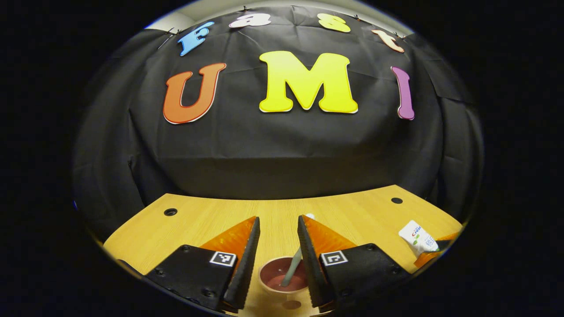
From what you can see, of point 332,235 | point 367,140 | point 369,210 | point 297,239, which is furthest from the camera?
point 367,140

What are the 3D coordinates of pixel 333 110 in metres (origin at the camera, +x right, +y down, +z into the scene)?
(0.174, -0.190, 0.409)

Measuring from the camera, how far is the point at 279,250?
0.781 ft

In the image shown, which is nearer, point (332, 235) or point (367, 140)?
point (332, 235)

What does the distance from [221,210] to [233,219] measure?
0.07m

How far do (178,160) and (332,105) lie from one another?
58.3cm

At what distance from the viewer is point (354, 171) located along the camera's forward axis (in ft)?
1.52

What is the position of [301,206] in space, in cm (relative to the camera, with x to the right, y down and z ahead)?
(6.6, 15.8, 42.1)

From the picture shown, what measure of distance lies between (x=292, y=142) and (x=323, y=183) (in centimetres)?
19.3

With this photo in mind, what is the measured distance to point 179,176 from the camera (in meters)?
0.44

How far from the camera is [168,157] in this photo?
1.353 feet

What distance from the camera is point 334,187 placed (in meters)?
0.48

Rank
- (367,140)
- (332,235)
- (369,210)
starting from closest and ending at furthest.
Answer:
(332,235) → (369,210) → (367,140)

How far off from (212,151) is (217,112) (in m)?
0.15

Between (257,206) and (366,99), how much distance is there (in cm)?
57.3

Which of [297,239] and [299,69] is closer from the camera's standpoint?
[297,239]

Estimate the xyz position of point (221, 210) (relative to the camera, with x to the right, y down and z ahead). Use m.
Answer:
(-0.179, 0.169, 0.381)

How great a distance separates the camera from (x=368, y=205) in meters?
0.39

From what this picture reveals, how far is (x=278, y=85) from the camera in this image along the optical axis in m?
0.40

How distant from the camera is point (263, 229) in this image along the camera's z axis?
310 mm

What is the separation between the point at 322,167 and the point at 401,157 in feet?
1.28

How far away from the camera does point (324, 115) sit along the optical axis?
1.363 ft

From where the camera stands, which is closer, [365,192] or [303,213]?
[303,213]
